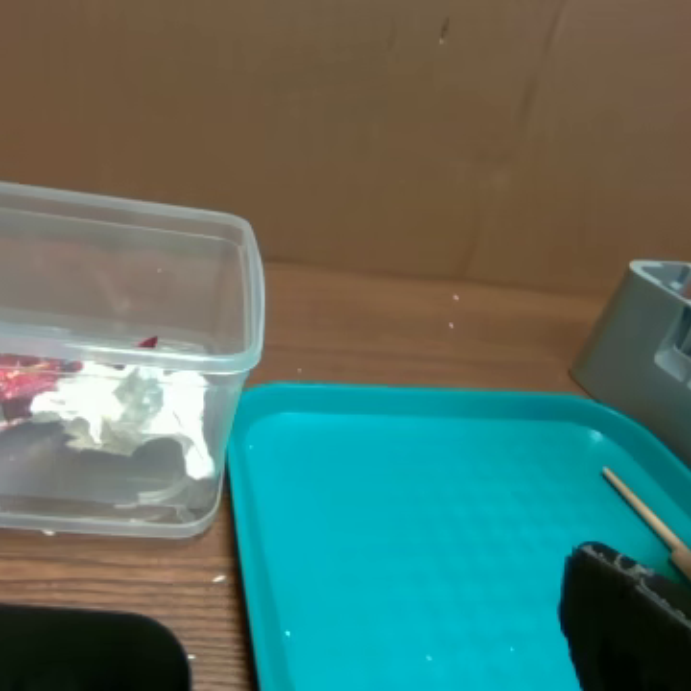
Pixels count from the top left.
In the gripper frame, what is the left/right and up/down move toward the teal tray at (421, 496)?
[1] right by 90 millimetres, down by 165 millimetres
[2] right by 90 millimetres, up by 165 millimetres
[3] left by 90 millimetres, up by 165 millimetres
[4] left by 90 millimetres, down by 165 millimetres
1

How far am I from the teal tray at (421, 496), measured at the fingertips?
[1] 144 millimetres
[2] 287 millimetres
2

